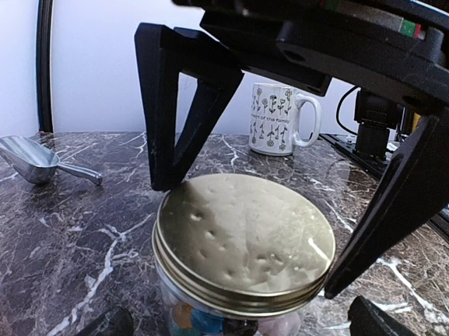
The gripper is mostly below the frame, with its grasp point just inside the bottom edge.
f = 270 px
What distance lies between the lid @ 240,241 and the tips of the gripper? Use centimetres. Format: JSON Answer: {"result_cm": 3.2}
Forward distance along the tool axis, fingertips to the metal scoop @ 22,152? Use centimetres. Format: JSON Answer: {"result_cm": 20.4}
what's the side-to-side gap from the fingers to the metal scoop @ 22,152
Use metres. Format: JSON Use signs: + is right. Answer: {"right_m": -0.287}
